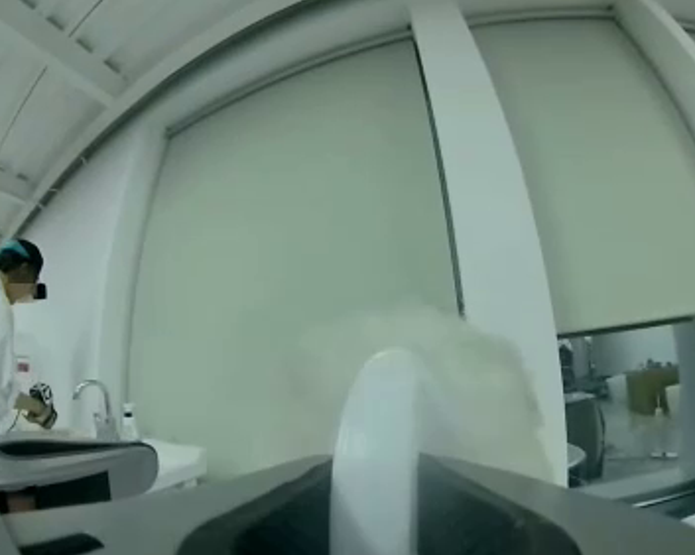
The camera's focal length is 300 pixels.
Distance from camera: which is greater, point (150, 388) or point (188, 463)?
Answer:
point (150, 388)
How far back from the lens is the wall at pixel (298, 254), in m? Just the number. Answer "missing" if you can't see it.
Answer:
1.13
